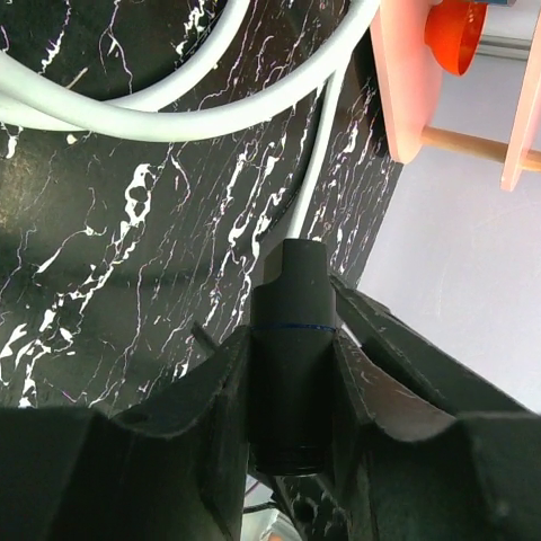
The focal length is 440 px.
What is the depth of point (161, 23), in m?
0.267
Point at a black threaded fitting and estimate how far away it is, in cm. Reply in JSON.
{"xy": [292, 373], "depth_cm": 11.6}
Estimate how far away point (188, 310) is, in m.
0.396
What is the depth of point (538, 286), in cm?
75.1
